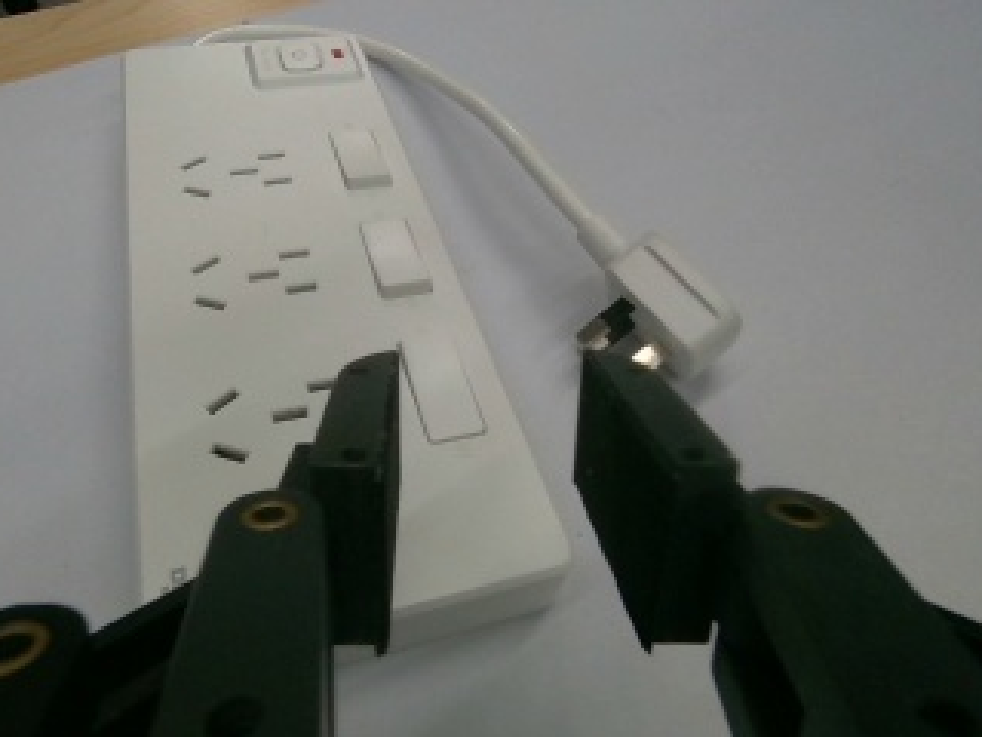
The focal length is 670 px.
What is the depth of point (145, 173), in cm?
19.4
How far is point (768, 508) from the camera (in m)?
0.071
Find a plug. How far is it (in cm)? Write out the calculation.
Position in the image: (670, 308)
Endpoints: (615, 290), (735, 339)
Span in pixels = sqrt((735 - 615)^2 + (339 - 290)^2) = 130 px
Physical span ≈ 3.3 cm
Distance from the camera = focal length * physical span / span in pixels = 670 * 3.3 / 130 = 17.0 cm
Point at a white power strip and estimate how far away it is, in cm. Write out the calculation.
Position in the image: (296, 274)
Endpoints: (136, 348), (479, 336)
Span in pixels = sqrt((479 - 136)^2 + (348 - 336)^2) = 343 px
Physical span ≈ 8.3 cm
Distance from the camera = focal length * physical span / span in pixels = 670 * 8.3 / 343 = 16.2 cm
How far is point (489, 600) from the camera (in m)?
0.135
